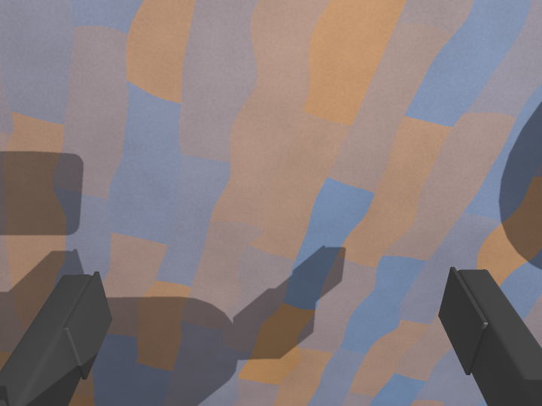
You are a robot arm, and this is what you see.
[INFO] forward reach from the jaw tips to point x=7, y=171: 47mm
[INFO] forward reach from the jaw tips to point x=425, y=135: 47mm
[INFO] forward reach from the jaw tips to point x=193, y=289: 50mm
